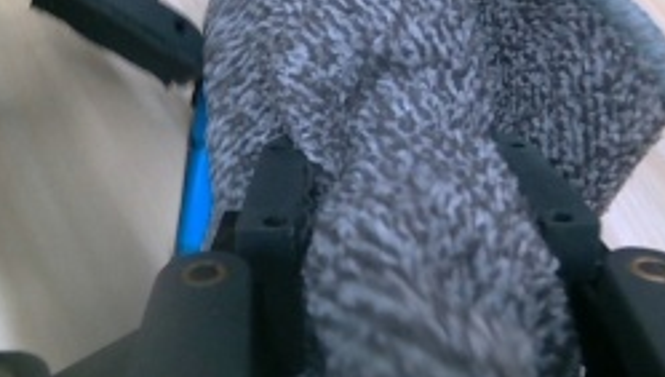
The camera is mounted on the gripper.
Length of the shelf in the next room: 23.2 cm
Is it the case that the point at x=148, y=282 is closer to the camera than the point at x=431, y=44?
no

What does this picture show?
It shows a close-up of a fluffy, speckled grey cloth between the black jaws of a gripper, over a pale surface.

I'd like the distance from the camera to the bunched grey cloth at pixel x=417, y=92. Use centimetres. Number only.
9.1

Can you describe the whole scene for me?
A bunched, fuzzy grey cloth fills the middle of the view, between the dark jaws of a gripper. Part of a bright blue object and a black piece show to the left of the cloth. Everything is set against a pale, light-coloured surface.

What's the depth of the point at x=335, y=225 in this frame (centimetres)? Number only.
7.4

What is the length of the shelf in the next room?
The shelf in the next room is 23.2 cm long.

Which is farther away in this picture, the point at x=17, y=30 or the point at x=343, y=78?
point at x=17, y=30

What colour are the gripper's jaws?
The gripper's jaws are black.

